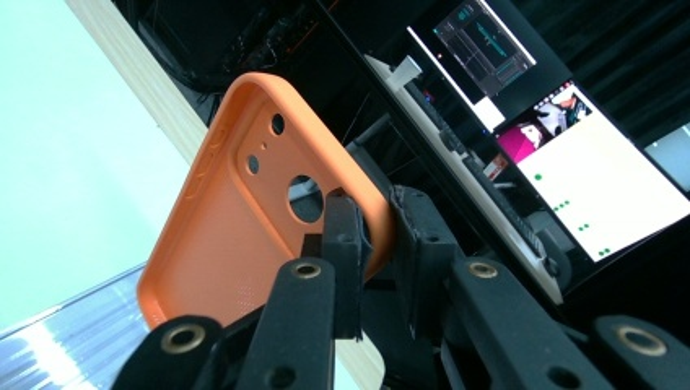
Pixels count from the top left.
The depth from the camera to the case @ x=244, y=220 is 15.9 cm.
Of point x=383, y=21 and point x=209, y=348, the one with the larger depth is point x=383, y=21.
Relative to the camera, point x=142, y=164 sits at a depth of 34.1 cm.
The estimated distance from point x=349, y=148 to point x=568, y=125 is 88.2 cm.
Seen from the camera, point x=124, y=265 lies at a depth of 27.2 cm.
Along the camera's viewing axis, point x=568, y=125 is 131.2 cm out.
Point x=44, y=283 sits 22.7 cm from the camera.
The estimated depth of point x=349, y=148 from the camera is 164.2 cm.
